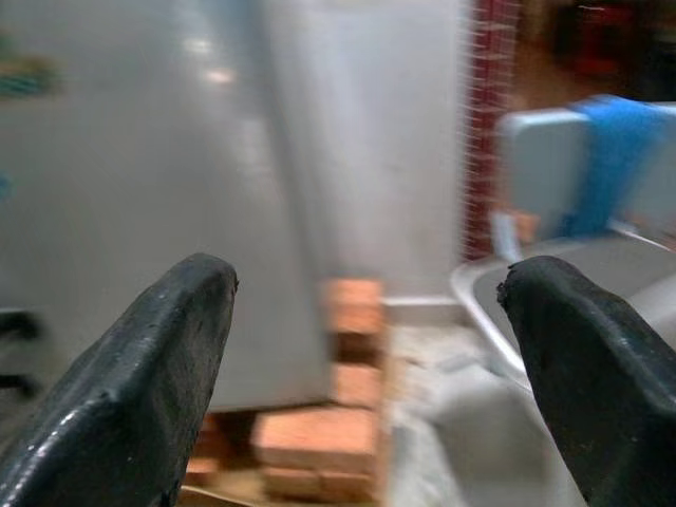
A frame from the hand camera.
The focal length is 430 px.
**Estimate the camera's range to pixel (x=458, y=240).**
41.9 inches.

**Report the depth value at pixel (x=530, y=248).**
It's roughly 34.0 inches from the lens.

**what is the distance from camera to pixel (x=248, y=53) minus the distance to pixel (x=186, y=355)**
Roughly 15.2 inches farther from the camera.

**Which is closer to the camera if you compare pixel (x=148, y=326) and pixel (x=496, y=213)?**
Pixel (x=148, y=326) is in front.

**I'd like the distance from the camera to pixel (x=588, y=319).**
About 2.8 inches from the camera.

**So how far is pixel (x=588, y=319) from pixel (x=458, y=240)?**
Estimated: 40.5 inches.

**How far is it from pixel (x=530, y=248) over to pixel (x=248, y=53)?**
Straight line: 26.4 inches.

